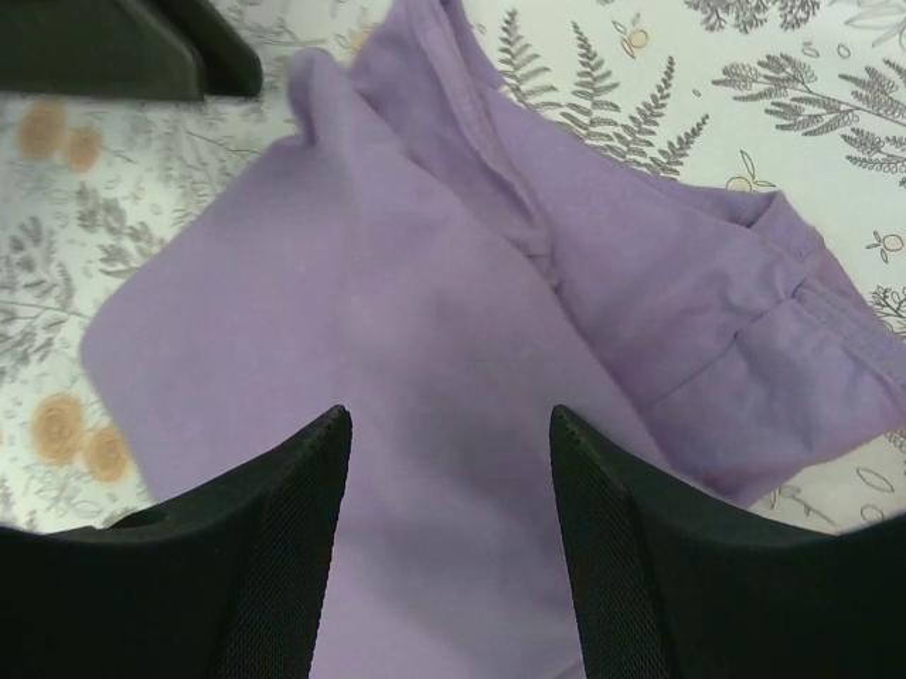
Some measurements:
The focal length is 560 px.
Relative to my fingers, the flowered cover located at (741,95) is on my right.
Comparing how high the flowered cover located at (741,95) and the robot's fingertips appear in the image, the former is higher.
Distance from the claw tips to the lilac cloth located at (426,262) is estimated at 6.3 cm.
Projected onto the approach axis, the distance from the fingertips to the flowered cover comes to 12.2 cm.
